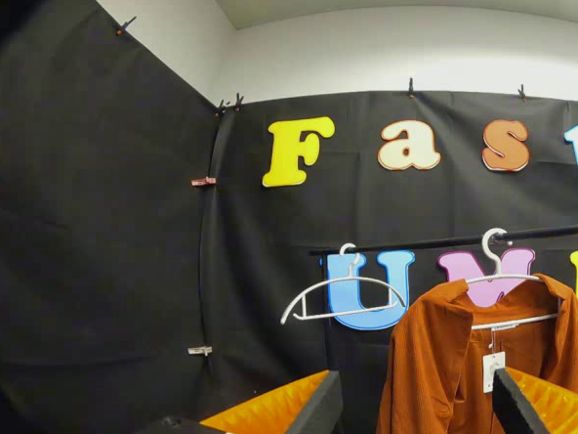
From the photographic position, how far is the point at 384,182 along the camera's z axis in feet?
3.509

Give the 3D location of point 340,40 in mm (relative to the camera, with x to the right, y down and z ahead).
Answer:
(197, -1228, 1648)

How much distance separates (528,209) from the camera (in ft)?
2.800

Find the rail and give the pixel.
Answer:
[522,235]

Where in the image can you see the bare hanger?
(343, 297)

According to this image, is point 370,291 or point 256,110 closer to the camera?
point 370,291

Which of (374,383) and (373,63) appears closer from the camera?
(374,383)

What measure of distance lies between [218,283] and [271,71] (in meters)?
1.374

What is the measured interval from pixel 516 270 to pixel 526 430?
101.1 centimetres

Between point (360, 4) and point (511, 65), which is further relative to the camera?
point (360, 4)

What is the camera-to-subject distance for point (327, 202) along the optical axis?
1121 mm

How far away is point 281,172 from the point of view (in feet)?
3.954

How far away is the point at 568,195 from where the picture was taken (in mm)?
796

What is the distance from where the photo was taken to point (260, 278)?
1.155 meters

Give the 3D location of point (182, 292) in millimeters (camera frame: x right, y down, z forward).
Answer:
(-419, 297, 1094)

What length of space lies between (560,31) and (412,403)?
7.925 feet

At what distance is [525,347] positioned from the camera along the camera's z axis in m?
0.409

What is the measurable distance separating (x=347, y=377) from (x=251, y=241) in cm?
66.6

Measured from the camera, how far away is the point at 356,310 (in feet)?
3.260

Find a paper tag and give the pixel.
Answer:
(490,368)

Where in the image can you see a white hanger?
(499,275)
